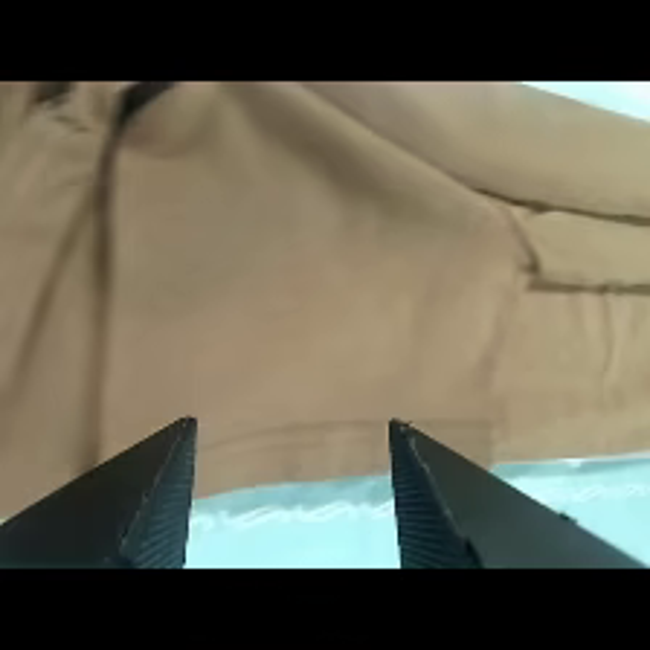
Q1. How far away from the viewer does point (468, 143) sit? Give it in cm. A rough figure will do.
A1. About 32cm.

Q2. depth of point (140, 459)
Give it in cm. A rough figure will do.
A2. Approximately 9cm.

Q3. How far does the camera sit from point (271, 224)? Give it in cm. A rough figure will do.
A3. Around 28cm.

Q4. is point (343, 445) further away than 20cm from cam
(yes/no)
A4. yes

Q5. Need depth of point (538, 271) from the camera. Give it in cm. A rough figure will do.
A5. Looks like 35cm.

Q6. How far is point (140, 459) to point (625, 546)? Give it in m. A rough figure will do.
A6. approx 0.40m

